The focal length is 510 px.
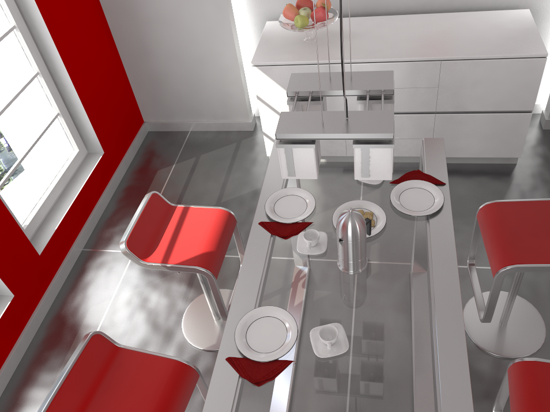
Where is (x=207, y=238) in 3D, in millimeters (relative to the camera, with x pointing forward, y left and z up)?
(2456, 322, -155)

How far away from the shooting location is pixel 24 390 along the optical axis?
2.83 m

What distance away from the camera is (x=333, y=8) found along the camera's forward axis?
342 cm

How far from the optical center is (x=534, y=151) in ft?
12.1

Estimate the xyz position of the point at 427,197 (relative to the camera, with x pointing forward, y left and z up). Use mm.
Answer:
(2099, -628, 36)

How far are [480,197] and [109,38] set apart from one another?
293 centimetres

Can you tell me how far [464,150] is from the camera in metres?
3.55

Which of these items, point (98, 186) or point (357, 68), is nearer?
point (357, 68)

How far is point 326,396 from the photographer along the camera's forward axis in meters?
1.55

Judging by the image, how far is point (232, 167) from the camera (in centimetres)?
400

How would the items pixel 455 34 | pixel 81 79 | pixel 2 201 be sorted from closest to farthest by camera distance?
pixel 2 201 → pixel 455 34 → pixel 81 79

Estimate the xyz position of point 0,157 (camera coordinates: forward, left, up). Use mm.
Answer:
(2976, 1589, 280)

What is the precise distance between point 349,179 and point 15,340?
7.05 ft

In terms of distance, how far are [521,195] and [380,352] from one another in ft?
7.43

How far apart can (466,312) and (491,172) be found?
4.05 ft

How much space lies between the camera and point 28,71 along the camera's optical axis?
3.19 metres

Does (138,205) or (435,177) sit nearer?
(435,177)

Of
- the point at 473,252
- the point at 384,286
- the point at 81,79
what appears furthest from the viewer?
the point at 81,79

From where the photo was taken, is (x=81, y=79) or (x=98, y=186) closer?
(x=81, y=79)

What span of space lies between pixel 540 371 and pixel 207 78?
10.3 ft

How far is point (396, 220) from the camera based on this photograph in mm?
2030

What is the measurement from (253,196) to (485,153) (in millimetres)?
1659

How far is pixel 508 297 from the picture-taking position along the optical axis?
101 inches
